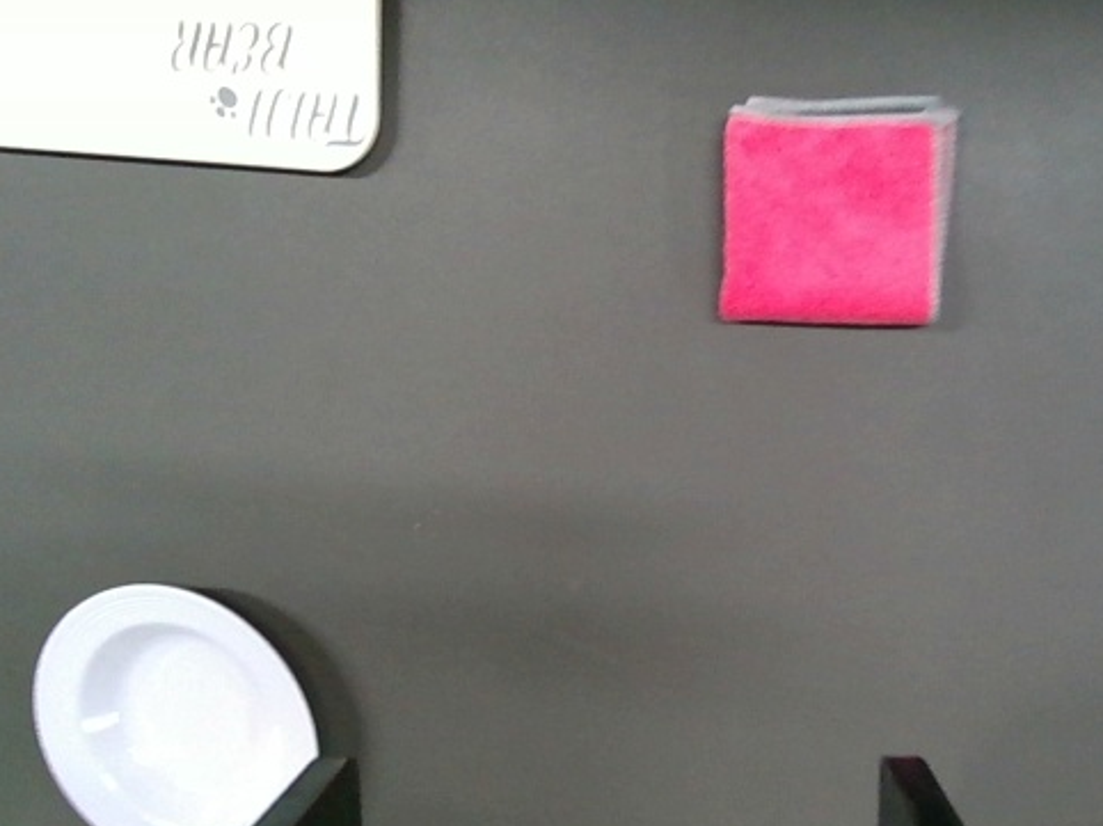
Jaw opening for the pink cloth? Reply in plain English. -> 11.9 cm, roughly.
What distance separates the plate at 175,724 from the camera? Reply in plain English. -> It's roughly 64.4 cm from the lens.
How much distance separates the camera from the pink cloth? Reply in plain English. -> Roughly 48.2 cm from the viewpoint.
